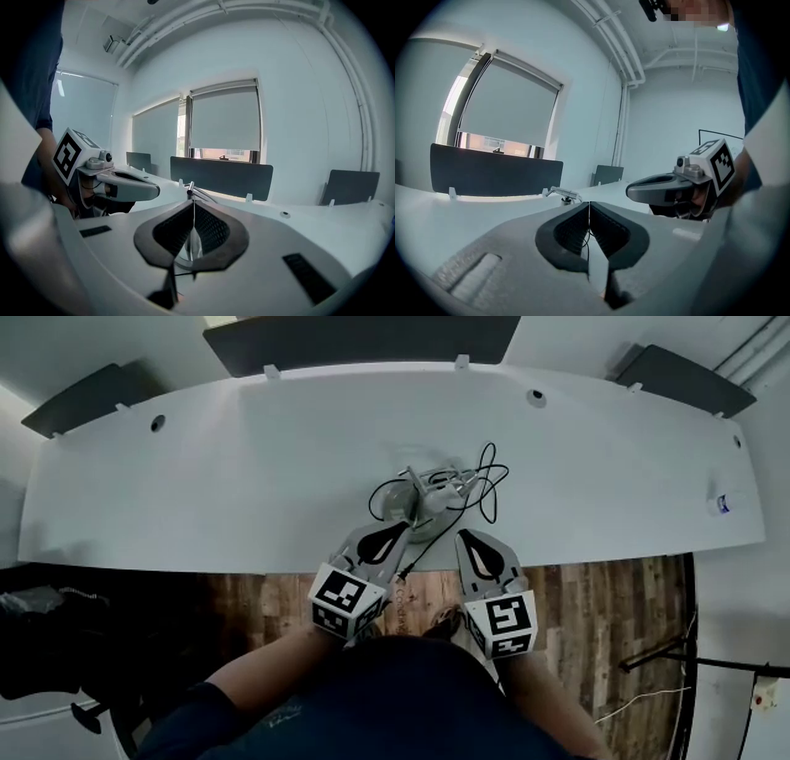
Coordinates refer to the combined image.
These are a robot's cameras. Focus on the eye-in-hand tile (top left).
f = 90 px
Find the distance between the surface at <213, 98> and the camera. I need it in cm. roughly 89.4 cm
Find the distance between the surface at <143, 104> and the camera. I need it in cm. roughly 126.1 cm
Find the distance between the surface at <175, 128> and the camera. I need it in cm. roughly 108.5 cm
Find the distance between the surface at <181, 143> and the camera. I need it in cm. roughly 114.0 cm
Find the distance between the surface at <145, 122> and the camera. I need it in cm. roughly 140.4 cm
